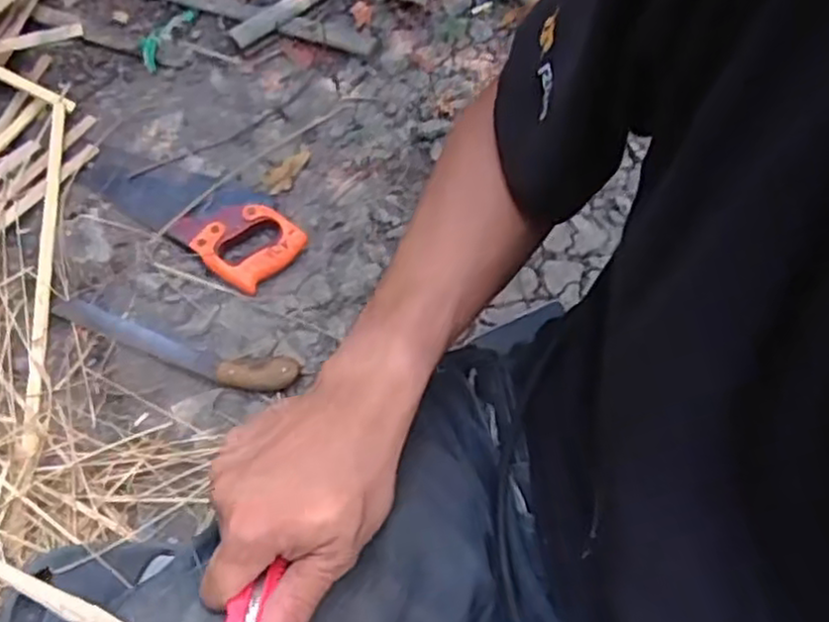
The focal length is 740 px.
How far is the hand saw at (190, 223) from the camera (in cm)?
97.6
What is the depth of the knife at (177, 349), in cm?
90.4
